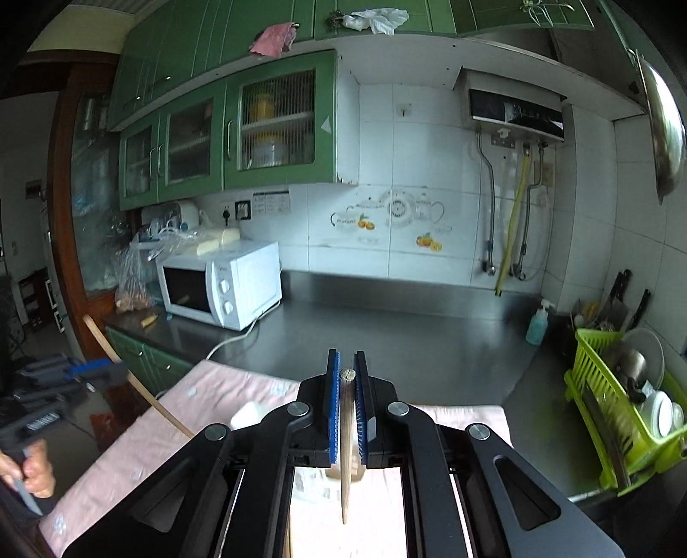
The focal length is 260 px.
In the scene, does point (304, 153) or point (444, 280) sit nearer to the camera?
point (304, 153)

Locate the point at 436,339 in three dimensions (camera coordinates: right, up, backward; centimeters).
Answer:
(30.9, -15.4, -82.3)

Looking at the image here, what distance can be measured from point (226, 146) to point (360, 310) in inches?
30.14

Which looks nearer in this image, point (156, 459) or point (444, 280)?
point (156, 459)

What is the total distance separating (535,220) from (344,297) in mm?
829

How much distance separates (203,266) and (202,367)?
338mm

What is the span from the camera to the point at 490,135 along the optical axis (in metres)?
0.721

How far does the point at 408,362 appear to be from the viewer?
70.8 cm

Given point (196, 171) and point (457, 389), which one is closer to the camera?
point (457, 389)

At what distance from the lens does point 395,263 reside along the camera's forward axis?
1.002 meters

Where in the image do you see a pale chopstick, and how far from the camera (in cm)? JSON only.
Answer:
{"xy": [346, 451], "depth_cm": 10.5}

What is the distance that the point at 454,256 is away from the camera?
93.0cm

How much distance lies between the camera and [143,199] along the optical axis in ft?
2.726

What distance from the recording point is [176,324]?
87.9 cm

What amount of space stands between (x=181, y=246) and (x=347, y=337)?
2.267 feet

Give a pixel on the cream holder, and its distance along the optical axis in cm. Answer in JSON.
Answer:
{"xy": [246, 414], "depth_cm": 33.9}

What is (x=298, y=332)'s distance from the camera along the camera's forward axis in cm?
86.2

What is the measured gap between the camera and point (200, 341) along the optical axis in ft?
2.597

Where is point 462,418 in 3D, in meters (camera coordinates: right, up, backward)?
(0.258, -0.271, -0.482)
